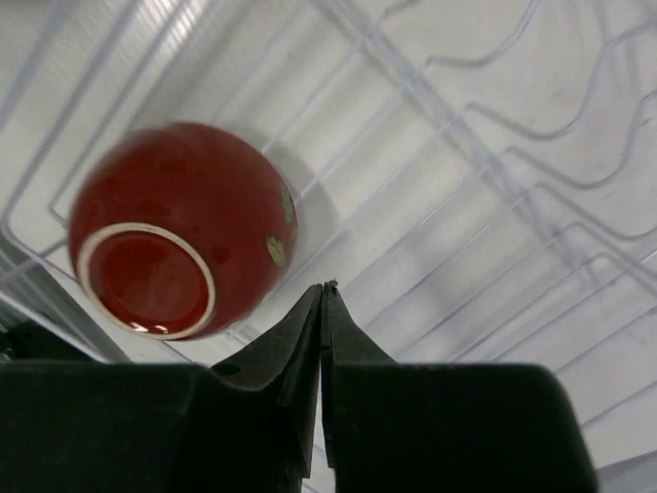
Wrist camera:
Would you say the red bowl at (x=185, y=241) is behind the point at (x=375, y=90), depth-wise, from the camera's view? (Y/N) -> N
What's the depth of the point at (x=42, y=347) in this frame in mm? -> 301
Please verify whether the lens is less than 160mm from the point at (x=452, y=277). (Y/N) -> N
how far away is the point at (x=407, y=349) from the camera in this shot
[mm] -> 292
